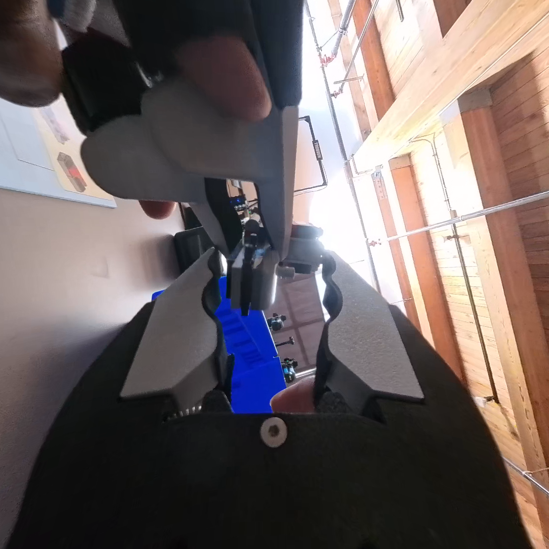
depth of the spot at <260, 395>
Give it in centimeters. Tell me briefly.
The spot at <260, 395> lies at roughly 38.2 centimeters from the camera.

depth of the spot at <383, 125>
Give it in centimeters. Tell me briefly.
The spot at <383, 125> lies at roughly 279.6 centimeters from the camera.

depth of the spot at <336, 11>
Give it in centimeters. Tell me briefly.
The spot at <336, 11> lies at roughly 370.3 centimeters from the camera.

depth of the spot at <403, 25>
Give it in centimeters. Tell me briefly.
The spot at <403, 25> lies at roughly 295.7 centimeters from the camera.

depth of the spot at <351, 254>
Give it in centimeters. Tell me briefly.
The spot at <351, 254> lies at roughly 405.5 centimeters from the camera.

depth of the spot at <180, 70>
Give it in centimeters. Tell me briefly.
The spot at <180, 70> lies at roughly 6.2 centimeters from the camera.

